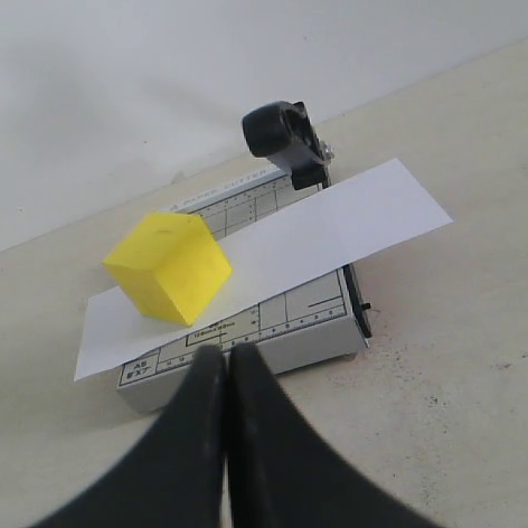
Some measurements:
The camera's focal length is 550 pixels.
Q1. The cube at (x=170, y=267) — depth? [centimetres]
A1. From where the picture was taken, the cube at (x=170, y=267) is about 39.3 cm away.

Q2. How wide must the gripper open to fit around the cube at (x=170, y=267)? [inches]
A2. The cube at (x=170, y=267) is approximately 3.3 in in width.

